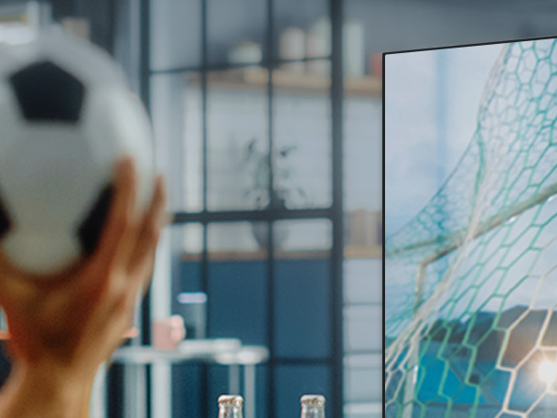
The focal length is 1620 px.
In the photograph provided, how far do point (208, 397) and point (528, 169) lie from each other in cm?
391

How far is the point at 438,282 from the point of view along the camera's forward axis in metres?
2.95

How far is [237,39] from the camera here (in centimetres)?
663

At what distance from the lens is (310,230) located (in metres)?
6.36

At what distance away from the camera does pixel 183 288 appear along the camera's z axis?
6.68 metres

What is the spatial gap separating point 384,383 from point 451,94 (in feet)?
1.81

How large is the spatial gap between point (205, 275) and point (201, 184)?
14.7 inches

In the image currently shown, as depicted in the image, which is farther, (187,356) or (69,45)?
(187,356)

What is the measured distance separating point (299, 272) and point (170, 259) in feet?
2.08

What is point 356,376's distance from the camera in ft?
21.6

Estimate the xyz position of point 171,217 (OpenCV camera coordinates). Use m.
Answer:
(-0.42, 0.03, 6.44)

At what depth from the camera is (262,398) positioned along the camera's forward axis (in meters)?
6.48

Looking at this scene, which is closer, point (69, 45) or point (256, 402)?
point (69, 45)

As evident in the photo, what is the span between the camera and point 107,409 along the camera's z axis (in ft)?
21.5

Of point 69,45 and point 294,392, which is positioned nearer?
point 69,45

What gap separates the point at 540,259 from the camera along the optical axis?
9.21 ft

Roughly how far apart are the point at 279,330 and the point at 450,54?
3.53m

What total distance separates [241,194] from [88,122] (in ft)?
18.7

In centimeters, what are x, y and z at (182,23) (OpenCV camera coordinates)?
(-40, -77, 669)

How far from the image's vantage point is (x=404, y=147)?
2994 millimetres

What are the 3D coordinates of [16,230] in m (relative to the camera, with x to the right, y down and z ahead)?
(-0.13, 0.01, 0.81)
